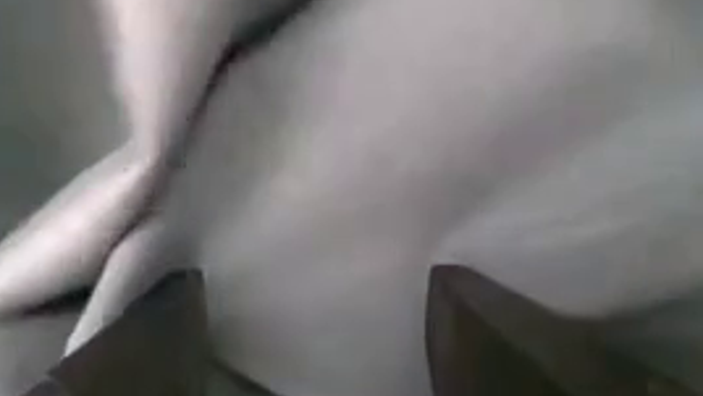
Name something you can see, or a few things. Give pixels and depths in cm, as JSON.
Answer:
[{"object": "grey cloth", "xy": [439, 153], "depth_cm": 10.8}]

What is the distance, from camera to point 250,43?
0.355 feet

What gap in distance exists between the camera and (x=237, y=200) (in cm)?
11.0

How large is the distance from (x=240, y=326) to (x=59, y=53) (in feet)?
0.15

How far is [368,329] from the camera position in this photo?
11.6cm

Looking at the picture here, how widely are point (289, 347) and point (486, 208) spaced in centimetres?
3.2

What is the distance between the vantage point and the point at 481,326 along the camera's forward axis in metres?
0.09

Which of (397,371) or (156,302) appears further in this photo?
(397,371)

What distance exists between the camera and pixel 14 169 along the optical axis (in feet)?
0.38

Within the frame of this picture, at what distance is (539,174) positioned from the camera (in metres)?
0.11

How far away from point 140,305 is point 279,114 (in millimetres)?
32

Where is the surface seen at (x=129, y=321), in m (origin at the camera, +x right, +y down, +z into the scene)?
(-0.022, 0.012, 0.084)

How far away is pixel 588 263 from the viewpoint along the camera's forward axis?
0.11 metres

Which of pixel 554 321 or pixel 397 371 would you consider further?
pixel 397 371

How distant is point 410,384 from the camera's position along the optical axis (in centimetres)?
11.8

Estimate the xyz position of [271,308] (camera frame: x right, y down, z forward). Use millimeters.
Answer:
(-11, 15, 114)

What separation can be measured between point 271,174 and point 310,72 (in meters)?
0.01
